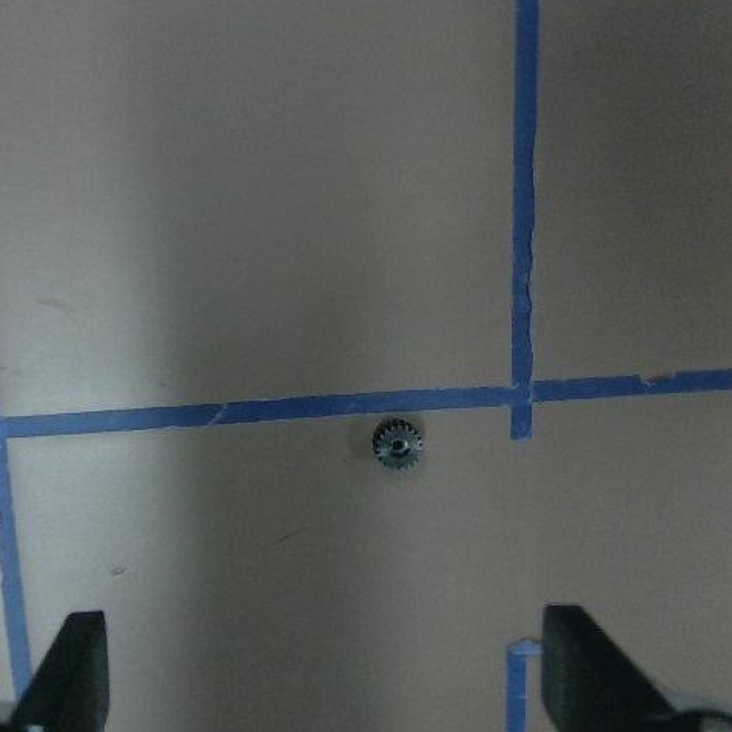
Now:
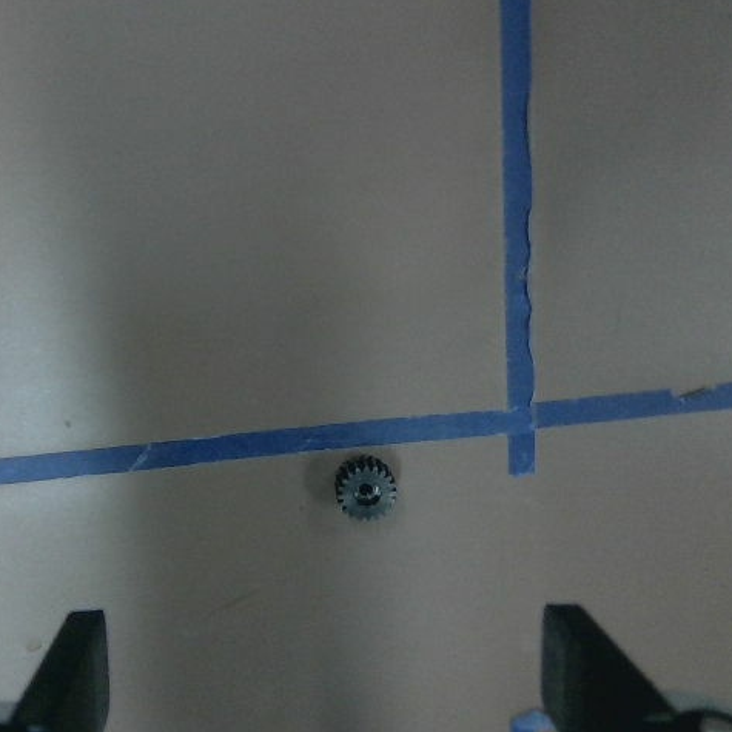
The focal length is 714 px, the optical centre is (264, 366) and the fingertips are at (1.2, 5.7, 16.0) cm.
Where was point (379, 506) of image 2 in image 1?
[408, 458]
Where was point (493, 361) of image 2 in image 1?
[501, 347]
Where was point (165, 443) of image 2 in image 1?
[238, 403]
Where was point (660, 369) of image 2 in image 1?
[632, 359]
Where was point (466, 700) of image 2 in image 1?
[470, 628]
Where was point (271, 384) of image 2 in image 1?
[325, 358]
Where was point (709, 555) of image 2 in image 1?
[671, 514]
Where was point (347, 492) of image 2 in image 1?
[383, 446]
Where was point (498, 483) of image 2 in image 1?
[502, 445]
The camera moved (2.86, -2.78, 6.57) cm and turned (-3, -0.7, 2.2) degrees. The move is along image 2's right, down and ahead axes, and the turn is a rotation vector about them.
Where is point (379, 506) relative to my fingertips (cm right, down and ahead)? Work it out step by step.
Same point in image 1: (408, 458)
Lens distortion: small
Without the rotation = (408, 458) rotated by (3, 0.7, -2.2) degrees = (419, 415)
Parallax in y = 415 - 506 = -91 px
Pixels from centre = 415 - 366 = 49 px
Depth = (focal length * move down - pixels from centre * move ahead) / parallax = (714 * (-2.78) - 49 * 6.57) / (-91) = (-1984.92 - 321.93) / (-91) = -2306.85 / (-91) = 25.3 cm
Right of the camera = (x - centre x) * depth / focal length = (379 - 264) * 25.3 / 714 = 4.1 cm
Down from the camera = (y - centre y) * depth / focal length = (506 - 366) * 25.3 / 714 = 5.0 cm
From the fingertips = (right, down, depth) - fingertips = (4.1, 5.0, 25.3) - (1.2, 5.7, 16.0) = (2.9, -0.7, 9.3) cm
Between the fingers? no
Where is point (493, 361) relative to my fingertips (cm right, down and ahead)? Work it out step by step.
Same point in image 1: (501, 347)
Lens distortion: small
Without the rotation = (501, 347) rotated by (3, 0.7, -2.2) degrees = (510, 300)
Parallax in y = 300 - 361 = -61 px
Pixels from centre = 300 - 366 = -66 px
Depth = (focal length * move down - pixels from centre * move ahead) / parallax = (714 * (-2.78) - (-66) * 6.57) / (-61) = (-1984.92 - (-433.62)) / (-61) = -1551.3 / (-61) = 25.4 cm
Right of the camera = (x - centre x) * depth / focal length = (493 - 264) * 25.4 / 714 = 8.1 cm
Down from the camera = (y - centre y) * depth / focal length = (361 - 366) * 25.4 / 714 = -0.2 cm
From the fingertips = (right, down, depth) - fingertips = (8.1, -0.2, 25.4) - (1.2, 5.7, 16.0) = (6.9, -5.9, 9.4) cm
Between the fingers? no
